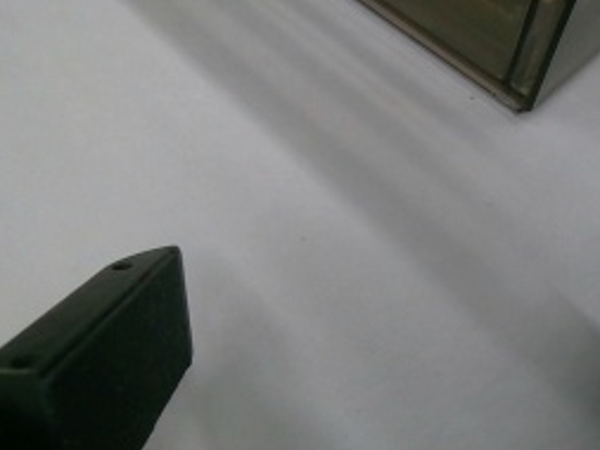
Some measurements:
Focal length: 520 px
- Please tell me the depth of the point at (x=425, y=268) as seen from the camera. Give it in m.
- about 0.111 m
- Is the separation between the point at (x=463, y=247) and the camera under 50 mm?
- no
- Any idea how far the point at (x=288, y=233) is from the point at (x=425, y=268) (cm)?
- about 3.2 cm
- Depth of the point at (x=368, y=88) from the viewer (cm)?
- about 13.6 cm
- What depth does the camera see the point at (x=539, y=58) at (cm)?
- about 11.0 cm
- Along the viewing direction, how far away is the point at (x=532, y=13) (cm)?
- about 10.4 cm
